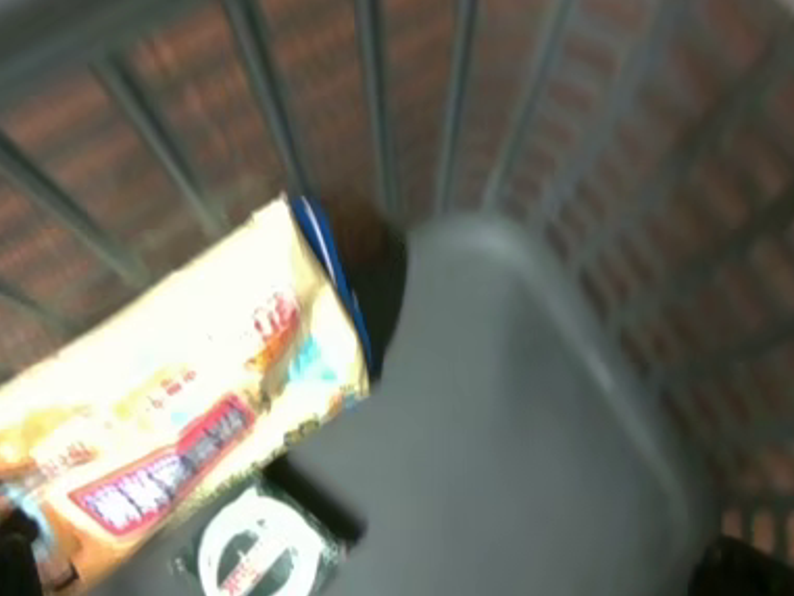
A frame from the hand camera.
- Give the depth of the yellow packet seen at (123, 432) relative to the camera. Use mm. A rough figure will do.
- 280 mm
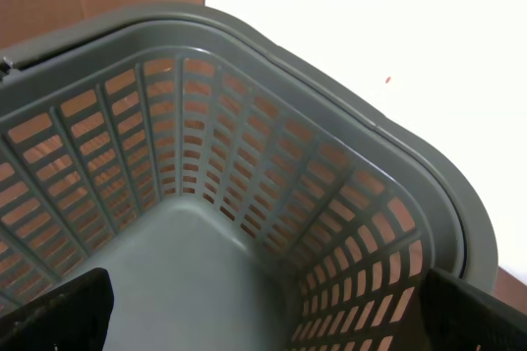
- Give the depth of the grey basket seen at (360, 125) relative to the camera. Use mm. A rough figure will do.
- 193 mm
